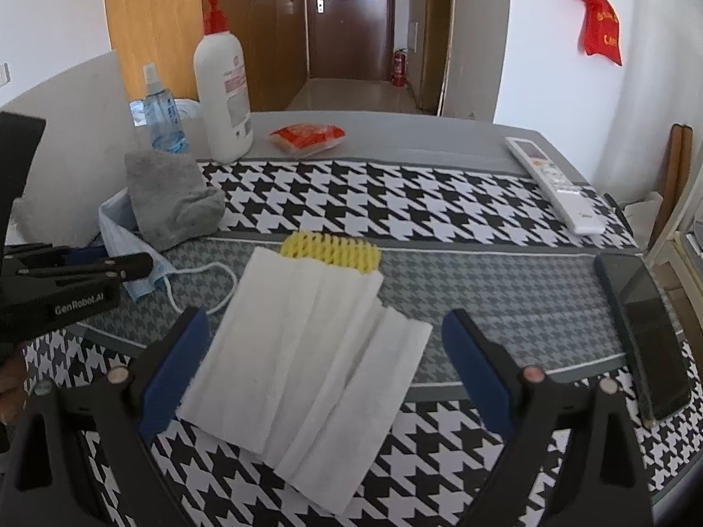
[request] If the photo were rotated 180 degrees, would the white remote be to the left or right of the red snack packet at (307, 136)?
[reply] left
[request] If the white remote is dragged toward the white pump bottle at (222, 86), which side of the white remote leads, left or right?
[reply] left
[request] If this photo were flipped upside down, would the white pump bottle at (222, 86) appear below the white remote?
[reply] yes
[request] If I tell you to grab whichever is farther right in the image, which do you take, the folded white tissue or the blue spray bottle at (162, 111)?
[reply] the folded white tissue
[request] Suppose a bug flipped the camera feed horizontally. Would the blue spray bottle at (162, 111) then show up to the right or left of the folded white tissue?
[reply] right
[request] A robot ignoring depth compares the image sizes of the folded white tissue and the white pump bottle at (222, 86). Would it underestimate or overestimate the true size of the folded white tissue relative to the white pump bottle at (222, 86)?
[reply] overestimate
